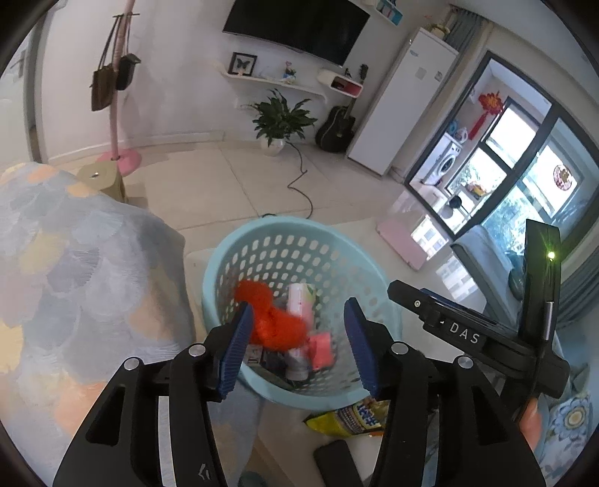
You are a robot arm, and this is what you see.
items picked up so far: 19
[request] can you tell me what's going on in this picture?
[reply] a black gripper is held over a plastic basket with a few items in it, in a bright, tiled living room.
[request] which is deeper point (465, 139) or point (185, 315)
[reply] Farther: point (465, 139)
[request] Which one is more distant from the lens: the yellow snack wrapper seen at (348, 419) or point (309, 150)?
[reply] point (309, 150)
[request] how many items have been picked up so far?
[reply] 19 items
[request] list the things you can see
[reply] basket, gripper, tv, potted plant, fridge, guitar, hanging bags, washing machine, yellow packet
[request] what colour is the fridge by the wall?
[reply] white
